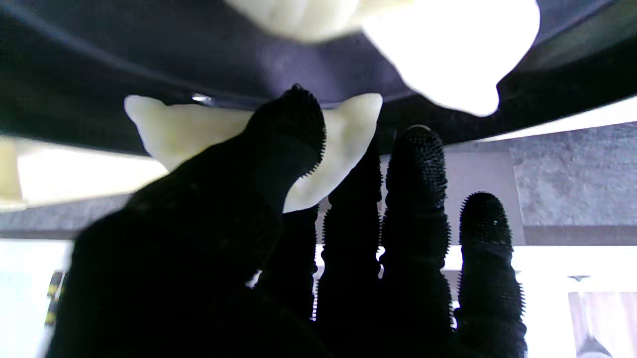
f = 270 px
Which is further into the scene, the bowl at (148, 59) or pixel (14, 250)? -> pixel (14, 250)
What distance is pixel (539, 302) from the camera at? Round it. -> It's about 29 cm away.
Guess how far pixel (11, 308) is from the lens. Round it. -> 53 cm, roughly.
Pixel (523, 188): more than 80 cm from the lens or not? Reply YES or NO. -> NO.
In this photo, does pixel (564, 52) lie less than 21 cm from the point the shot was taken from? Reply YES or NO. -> YES.
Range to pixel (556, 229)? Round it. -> It's about 30 cm away.
